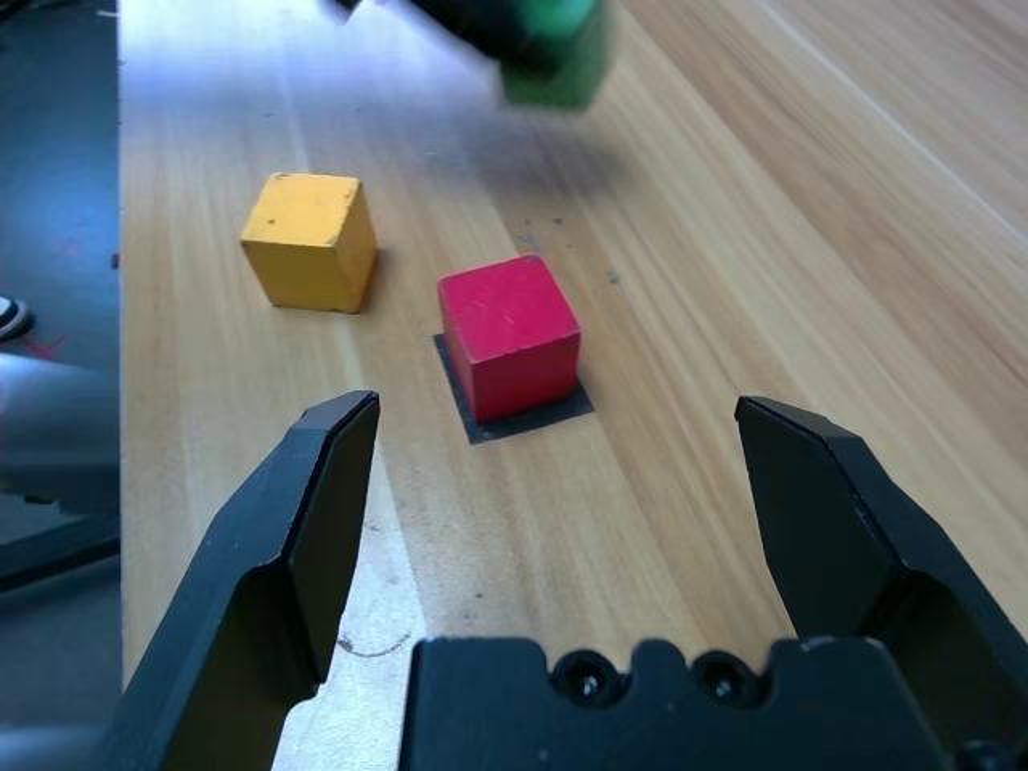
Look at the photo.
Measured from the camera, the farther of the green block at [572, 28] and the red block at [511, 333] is the green block.
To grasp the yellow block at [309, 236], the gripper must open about 2 inches.
